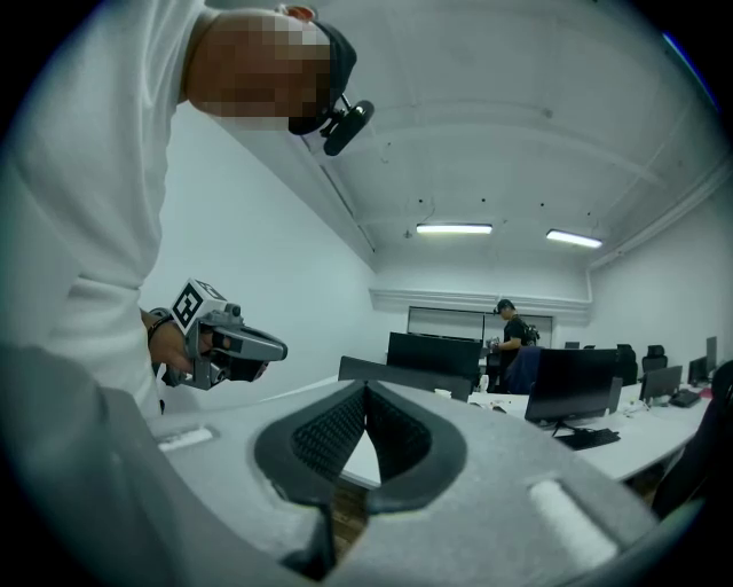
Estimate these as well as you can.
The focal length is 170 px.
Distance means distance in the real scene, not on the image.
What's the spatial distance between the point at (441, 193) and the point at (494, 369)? approx. 3.11 meters
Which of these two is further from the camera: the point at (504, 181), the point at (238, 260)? the point at (504, 181)
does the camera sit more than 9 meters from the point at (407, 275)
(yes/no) no
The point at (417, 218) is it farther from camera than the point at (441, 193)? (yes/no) yes
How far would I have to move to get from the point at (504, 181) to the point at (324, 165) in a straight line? approx. 2.77 meters
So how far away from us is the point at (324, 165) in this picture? approx. 2.26 meters
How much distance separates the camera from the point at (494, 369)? approx. 2.39 meters
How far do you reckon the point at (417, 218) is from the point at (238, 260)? approx. 2.86 meters
